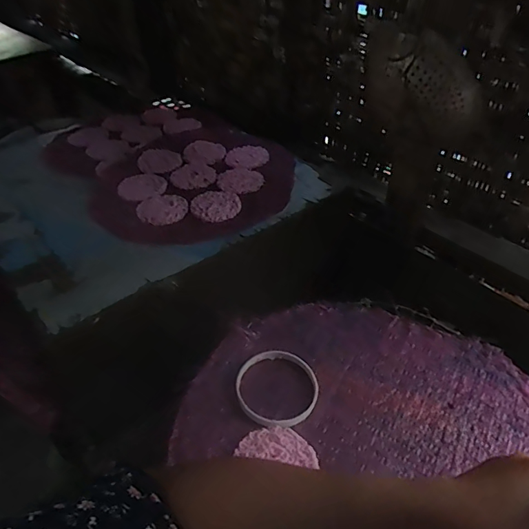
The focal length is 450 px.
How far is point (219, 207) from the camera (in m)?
0.70
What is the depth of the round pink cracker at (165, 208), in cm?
71.4
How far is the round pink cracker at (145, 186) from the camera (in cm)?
76.6
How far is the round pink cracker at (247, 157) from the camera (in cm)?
83.3
